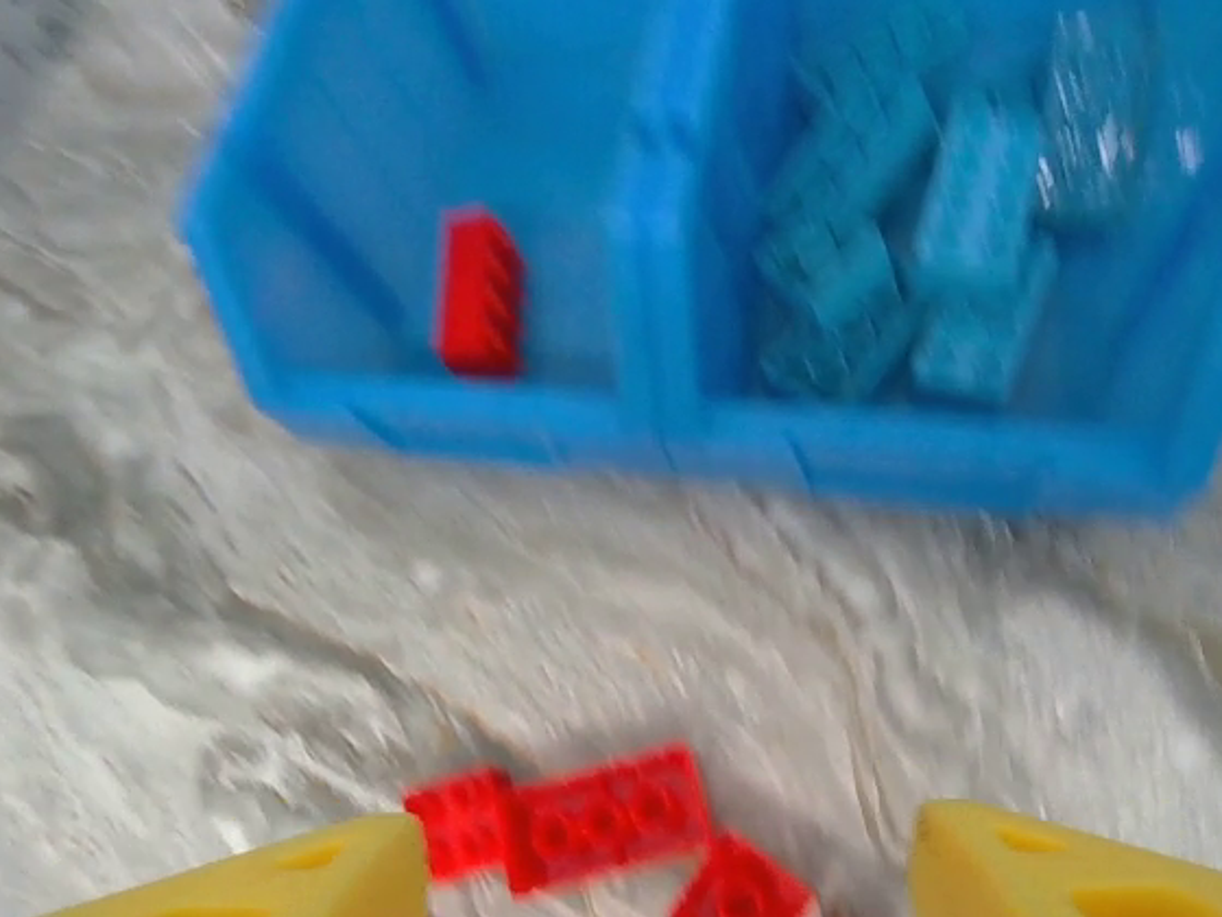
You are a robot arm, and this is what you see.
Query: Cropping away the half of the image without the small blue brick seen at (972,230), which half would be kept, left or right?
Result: right
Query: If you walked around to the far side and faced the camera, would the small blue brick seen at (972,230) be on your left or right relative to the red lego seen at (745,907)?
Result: left
